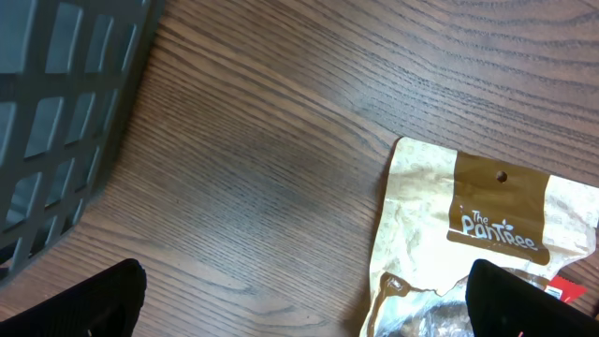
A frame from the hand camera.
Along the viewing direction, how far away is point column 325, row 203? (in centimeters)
23.0 cm
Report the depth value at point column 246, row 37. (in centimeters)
20.3 cm
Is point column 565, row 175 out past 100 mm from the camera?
yep
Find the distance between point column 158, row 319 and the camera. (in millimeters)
268 mm
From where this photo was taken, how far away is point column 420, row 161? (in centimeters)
21.3 cm
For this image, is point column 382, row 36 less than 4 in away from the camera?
nope
